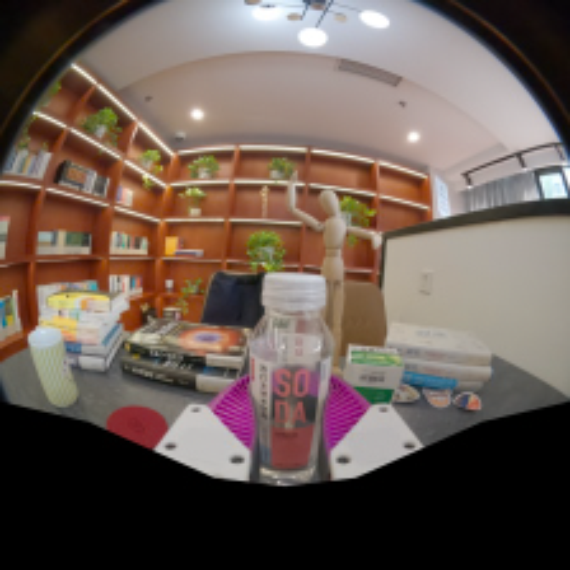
bottle in frame - YES.
estimated depth of the point at [288, 123] - 1.9 m.
